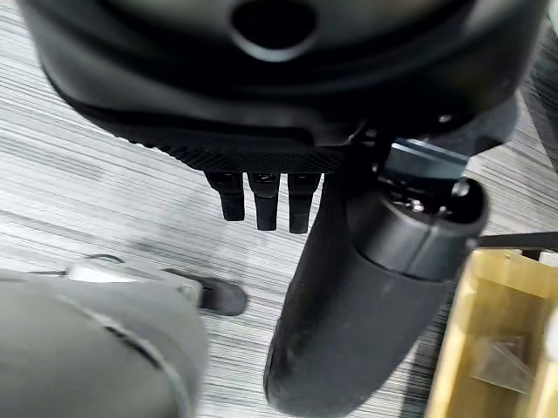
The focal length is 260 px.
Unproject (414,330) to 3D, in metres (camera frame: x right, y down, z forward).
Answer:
(0.033, 0.030, 0.072)

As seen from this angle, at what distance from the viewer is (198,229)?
53.3 cm

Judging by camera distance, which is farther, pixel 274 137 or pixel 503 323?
pixel 503 323

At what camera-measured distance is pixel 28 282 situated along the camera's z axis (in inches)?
4.93

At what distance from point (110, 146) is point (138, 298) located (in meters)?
0.45

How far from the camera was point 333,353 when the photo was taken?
7.9 centimetres

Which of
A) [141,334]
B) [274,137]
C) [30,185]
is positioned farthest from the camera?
[30,185]

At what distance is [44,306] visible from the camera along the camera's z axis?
11.0 centimetres

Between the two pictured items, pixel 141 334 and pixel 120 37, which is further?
pixel 141 334

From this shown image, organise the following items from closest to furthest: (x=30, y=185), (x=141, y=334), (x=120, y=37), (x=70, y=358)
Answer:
(x=120, y=37), (x=70, y=358), (x=141, y=334), (x=30, y=185)

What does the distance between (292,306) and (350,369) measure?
2.6 centimetres

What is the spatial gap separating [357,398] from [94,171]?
0.59m

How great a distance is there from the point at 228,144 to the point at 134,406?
4.70 inches

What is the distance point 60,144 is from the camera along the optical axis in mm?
495

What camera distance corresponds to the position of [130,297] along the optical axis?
0.560 feet

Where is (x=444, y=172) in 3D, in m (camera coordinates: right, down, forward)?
(0.035, -0.011, 0.061)

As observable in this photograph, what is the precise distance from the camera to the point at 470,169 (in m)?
0.66

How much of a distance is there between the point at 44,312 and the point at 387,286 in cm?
13.3

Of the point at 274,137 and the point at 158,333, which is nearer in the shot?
the point at 274,137

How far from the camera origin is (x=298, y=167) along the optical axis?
0.08m

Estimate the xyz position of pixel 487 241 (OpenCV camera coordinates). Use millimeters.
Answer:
(386, 44, 519)

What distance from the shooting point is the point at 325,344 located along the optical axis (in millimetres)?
79

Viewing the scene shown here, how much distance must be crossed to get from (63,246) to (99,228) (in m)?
0.07
